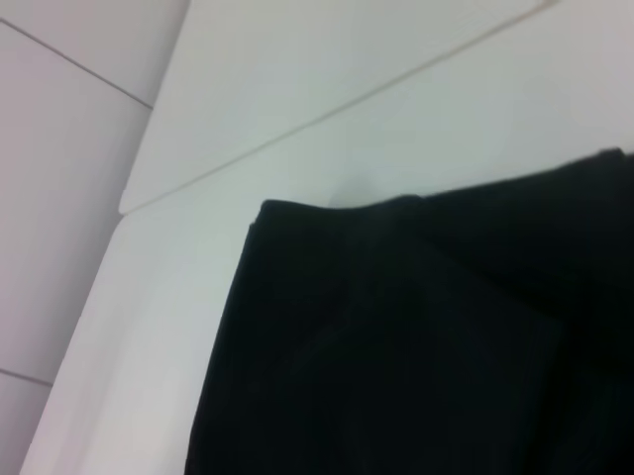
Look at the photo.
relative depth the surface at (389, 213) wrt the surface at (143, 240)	-33 cm
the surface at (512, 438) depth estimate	23 cm
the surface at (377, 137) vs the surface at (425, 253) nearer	The surface at (425, 253)
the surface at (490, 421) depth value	24 cm
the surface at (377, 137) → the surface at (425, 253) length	12 cm
